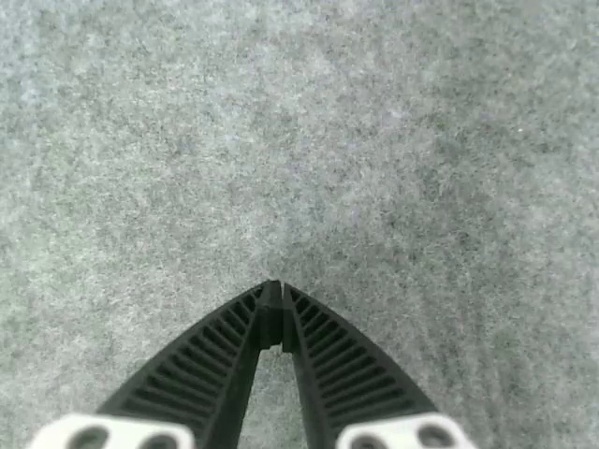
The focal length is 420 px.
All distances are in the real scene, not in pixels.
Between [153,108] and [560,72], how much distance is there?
5.27 inches

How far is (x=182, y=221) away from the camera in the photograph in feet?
0.45

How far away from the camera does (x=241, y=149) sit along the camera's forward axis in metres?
0.14

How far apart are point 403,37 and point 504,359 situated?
10.7cm

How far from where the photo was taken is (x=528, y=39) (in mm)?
138

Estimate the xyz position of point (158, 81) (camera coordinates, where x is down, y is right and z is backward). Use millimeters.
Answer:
(-48, -51, -143)

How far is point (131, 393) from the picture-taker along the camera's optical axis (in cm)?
8.2

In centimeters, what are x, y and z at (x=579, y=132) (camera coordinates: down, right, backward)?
(-2.9, 8.6, -13.4)

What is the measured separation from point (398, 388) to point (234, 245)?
0.07 metres

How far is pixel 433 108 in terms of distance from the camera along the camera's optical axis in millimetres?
137

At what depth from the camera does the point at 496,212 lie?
13.2 centimetres

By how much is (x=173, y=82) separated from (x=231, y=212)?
0.05 metres

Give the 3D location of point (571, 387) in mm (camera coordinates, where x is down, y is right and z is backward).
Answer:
(48, 78, -125)

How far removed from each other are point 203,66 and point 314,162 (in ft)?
0.17

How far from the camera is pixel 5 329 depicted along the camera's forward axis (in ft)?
0.45

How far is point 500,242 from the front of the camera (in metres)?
0.13

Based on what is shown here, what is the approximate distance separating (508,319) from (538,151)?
54 mm

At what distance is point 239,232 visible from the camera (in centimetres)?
13.5
